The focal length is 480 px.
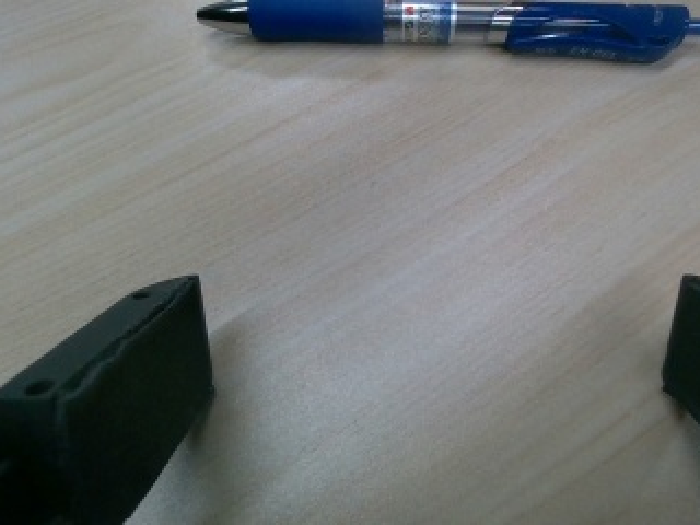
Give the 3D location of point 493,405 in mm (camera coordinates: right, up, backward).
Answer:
(29, -29, -95)

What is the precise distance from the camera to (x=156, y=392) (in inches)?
2.86

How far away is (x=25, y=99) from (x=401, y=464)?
0.142m

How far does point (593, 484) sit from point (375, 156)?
90mm

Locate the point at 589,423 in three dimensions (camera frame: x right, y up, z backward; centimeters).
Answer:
(4.8, -3.3, -9.2)

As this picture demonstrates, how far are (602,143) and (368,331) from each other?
0.082 metres

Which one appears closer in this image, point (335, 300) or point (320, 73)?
point (335, 300)

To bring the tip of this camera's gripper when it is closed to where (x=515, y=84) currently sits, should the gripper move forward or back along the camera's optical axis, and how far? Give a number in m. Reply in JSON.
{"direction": "forward", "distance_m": 0.022}

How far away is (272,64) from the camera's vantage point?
14.3cm

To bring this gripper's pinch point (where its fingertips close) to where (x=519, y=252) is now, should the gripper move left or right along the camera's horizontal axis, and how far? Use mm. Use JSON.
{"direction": "right", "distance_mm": 21}

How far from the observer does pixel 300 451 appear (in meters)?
0.094

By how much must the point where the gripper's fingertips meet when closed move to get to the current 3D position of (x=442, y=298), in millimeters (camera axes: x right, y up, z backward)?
(2, -1, 6)

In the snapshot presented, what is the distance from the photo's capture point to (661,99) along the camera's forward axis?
128 millimetres

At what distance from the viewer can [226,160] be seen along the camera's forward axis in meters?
0.128

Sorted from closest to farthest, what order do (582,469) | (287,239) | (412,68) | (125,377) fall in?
(125,377) < (582,469) < (287,239) < (412,68)

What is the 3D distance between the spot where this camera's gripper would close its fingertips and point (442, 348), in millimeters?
16

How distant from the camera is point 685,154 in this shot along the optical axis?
4.70 inches

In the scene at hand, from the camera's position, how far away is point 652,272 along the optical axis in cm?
10.5

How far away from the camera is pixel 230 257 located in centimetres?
11.5

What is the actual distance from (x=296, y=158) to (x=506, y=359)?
73mm

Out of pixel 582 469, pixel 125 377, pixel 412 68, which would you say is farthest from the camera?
pixel 412 68

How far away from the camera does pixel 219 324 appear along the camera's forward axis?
10.7cm

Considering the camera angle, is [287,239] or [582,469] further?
[287,239]

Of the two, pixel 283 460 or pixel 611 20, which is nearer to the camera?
pixel 283 460

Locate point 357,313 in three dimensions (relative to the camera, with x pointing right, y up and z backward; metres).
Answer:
(0.002, -0.011, -0.106)

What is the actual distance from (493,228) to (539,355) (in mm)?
32

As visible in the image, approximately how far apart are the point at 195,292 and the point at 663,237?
10.6 centimetres
